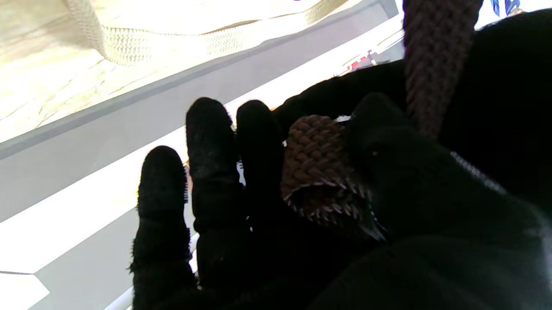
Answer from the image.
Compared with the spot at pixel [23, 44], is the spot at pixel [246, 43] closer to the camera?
No
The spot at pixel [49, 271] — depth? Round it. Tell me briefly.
Approximately 11 inches.
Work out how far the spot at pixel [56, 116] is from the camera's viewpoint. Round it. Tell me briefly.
Looks like 12 inches.
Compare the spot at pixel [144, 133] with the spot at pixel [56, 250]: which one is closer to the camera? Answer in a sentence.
The spot at pixel [56, 250] sits closer.
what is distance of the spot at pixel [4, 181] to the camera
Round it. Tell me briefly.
Depth: 11 inches.
